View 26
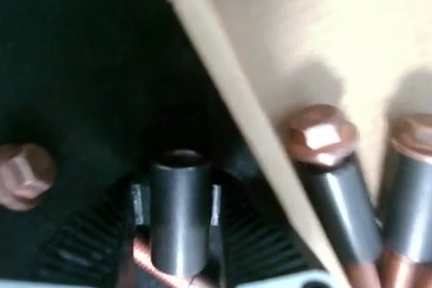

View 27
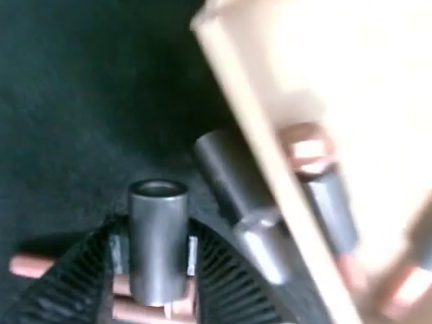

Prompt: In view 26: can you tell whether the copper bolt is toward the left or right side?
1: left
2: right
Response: 1

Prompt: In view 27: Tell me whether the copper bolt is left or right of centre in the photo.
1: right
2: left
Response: 2

